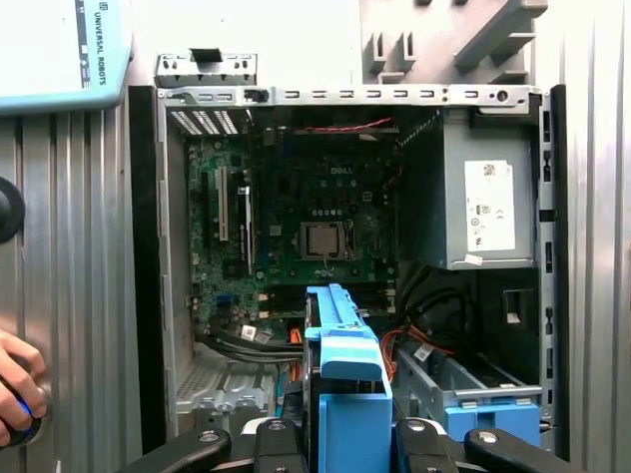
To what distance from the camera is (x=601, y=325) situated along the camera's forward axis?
1.687 feet

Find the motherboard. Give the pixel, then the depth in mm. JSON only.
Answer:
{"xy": [316, 227], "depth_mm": 467}

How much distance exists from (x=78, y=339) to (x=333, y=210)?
0.349m

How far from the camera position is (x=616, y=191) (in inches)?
20.23

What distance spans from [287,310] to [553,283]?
0.270 meters

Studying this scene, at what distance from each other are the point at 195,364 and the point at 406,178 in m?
0.321

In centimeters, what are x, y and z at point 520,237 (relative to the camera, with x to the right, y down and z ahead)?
(17.9, 0.1, 34.2)

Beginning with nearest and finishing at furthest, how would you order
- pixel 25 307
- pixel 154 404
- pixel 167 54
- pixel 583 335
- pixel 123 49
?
pixel 154 404
pixel 167 54
pixel 123 49
pixel 25 307
pixel 583 335

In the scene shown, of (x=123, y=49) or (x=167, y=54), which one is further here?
(x=123, y=49)

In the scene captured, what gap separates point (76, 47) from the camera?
1.437ft

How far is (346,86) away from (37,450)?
550 millimetres

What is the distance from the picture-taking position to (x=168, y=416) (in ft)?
1.030

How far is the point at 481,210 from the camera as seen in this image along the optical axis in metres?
0.341

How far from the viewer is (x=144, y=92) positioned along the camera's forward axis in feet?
1.017

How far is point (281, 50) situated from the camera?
1.599ft

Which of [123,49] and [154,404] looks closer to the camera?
[154,404]

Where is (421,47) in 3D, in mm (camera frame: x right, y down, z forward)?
(132, -235, 491)

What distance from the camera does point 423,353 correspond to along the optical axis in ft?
1.450
